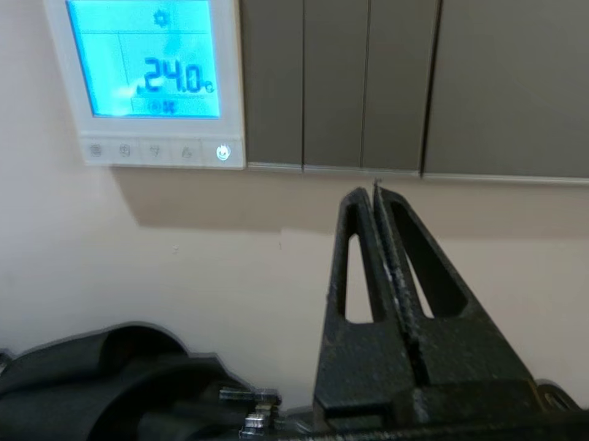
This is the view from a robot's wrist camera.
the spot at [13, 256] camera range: 10 in.
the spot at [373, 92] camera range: 7 in.
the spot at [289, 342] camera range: 10 in.
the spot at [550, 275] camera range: 8 in.
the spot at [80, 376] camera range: 8 in.
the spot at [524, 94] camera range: 7 in.
